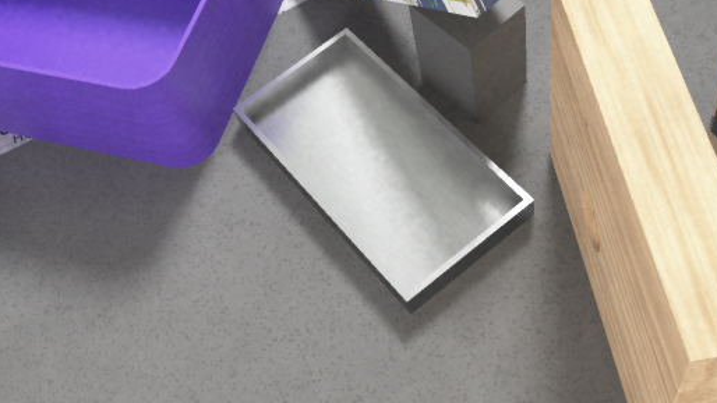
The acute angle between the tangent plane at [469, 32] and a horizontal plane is 0 degrees.
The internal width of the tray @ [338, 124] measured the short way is 8.1 centimeters.
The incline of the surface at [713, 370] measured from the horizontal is 90 degrees.
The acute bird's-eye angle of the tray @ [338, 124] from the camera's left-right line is 52 degrees.
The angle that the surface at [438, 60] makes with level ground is 90 degrees.
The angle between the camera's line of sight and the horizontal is 59 degrees.
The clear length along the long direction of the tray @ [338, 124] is 16.0 centimeters.
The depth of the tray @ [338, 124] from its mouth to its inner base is 1.3 centimeters.
